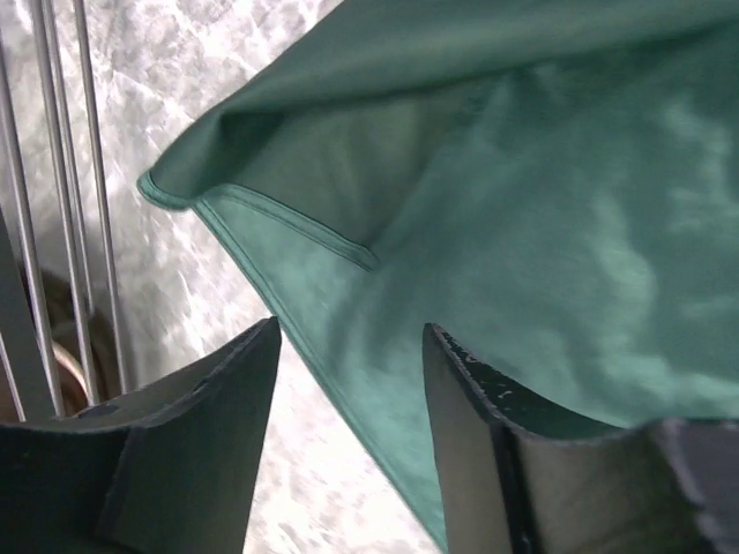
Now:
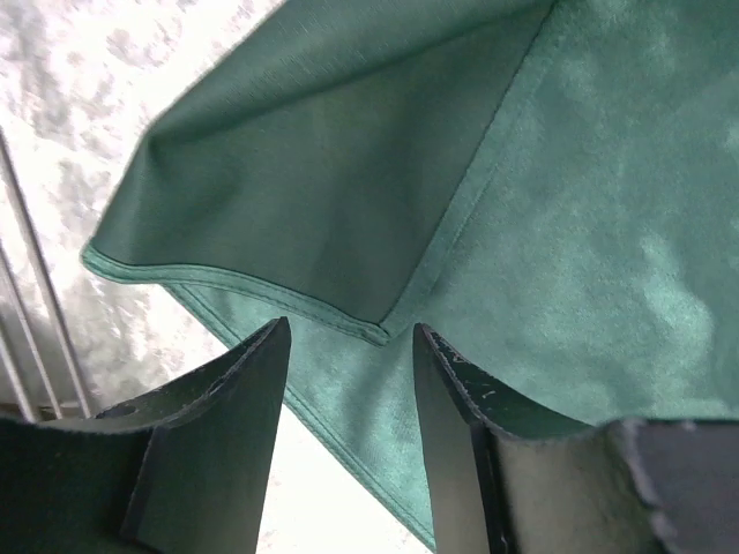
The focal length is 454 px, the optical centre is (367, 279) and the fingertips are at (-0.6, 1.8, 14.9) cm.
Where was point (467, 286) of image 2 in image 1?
[441, 225]
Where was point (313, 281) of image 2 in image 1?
[317, 206]
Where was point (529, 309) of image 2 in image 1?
[492, 254]
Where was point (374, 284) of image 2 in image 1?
[366, 213]
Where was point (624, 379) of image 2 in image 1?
[575, 329]
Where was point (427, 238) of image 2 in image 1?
[415, 179]
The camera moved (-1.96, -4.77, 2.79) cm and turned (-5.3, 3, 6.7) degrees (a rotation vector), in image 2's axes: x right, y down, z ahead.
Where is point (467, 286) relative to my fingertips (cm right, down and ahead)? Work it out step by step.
In image 1: (441, 225)
Lens distortion: small
Without the rotation = (441, 225) rotated by (5.3, -3, -6.7) degrees = (409, 175)
Parallax in y = 175 − 286 = -111 px
Pixels from centre = 175 − 279 = -104 px
Depth = (focal length × move down − pixels from centre × move ahead) ÷ parallax = (454 × (-4.77) − (-104) × 2.79) ÷ (-111) = (-2165.58 − (-290.16)) ÷ (-111) = -1875.42 ÷ (-111) = 16.9 cm
Right of the camera = (x − centre x) × depth ÷ focal length = (467 − 367) × 16.9 ÷ 454 = 3.7 cm
Down from the camera = (y − centre y) × depth ÷ focal length = (286 − 279) × 16.9 ÷ 454 = 0.3 cm
Offset = (right, down, depth) − fingertips = (3.7, 0.3, 16.9) − (-0.6, 1.8, 14.9) = (4.3, -1.5, 2.0) cm
Between the fingers? no
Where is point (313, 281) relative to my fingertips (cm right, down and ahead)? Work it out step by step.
In image 1: (317, 206)
Lens distortion: small
Without the rotation = (317, 206) rotated by (5.3, -3, -6.7) degrees = (281, 169)
Parallax in y = 169 − 281 = -112 px
Pixels from centre = 169 − 279 = -110 px
Depth = (focal length × move down − pixels from centre × move ahead) ÷ parallax = (454 × (-4.77) − (-110) × 2.79) ÷ (-112) = (-2165.58 − (-306.9)) ÷ (-112) = -1858.68 ÷ (-112) = 16.6 cm
Right of the camera = (x − centre x) × depth ÷ focal length = (313 − 367) × 16.6 ÷ 454 = -2.0 cm
Down from the camera = (y − centre y) × depth ÷ focal length = (281 − 279) × 16.6 ÷ 454 = 0.1 cm
Offset = (right, down, depth) − fingertips = (-2.0, 0.1, 16.6) − (-0.6, 1.8, 14.9) = (-1.4, -1.7, 1.7) cm
Between the fingers? no
